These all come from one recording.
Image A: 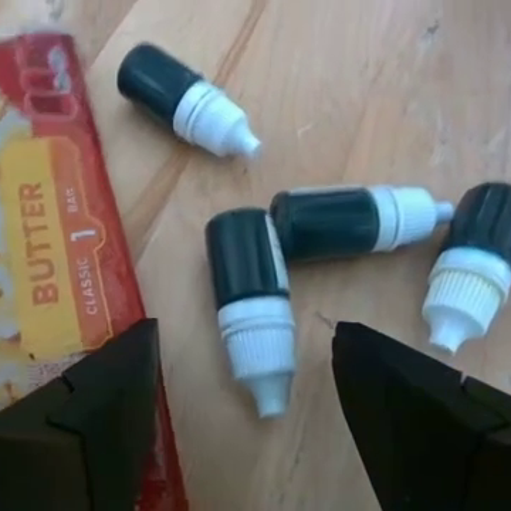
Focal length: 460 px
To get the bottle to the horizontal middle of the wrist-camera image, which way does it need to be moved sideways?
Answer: Right.
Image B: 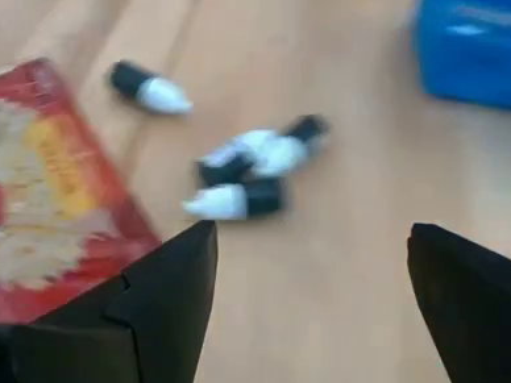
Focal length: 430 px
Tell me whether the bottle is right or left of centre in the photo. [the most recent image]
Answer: Left.
